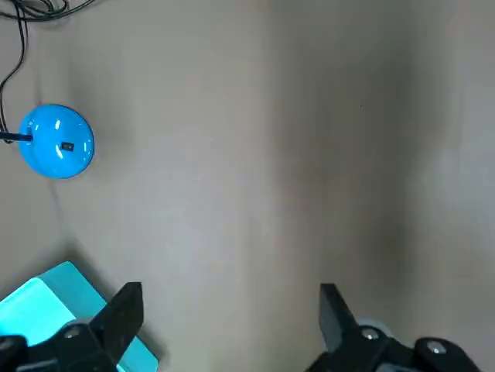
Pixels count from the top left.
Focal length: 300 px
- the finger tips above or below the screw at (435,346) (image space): Above.
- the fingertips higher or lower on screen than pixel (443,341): Higher.
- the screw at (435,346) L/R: Right.
